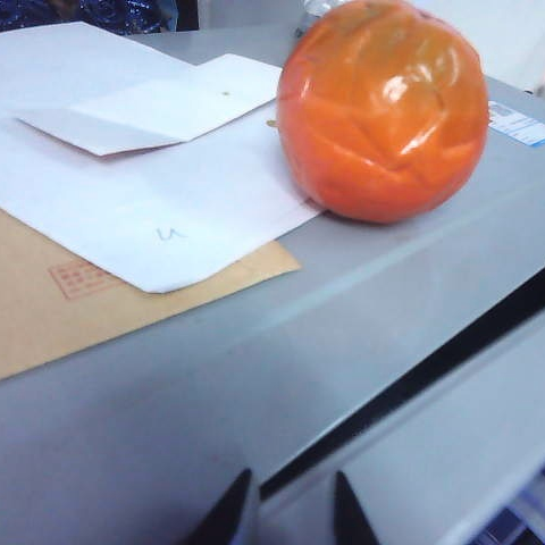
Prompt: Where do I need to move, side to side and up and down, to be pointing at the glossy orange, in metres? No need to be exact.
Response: 0.02 to the right, 0.05 up

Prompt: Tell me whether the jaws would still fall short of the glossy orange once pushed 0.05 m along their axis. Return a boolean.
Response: true

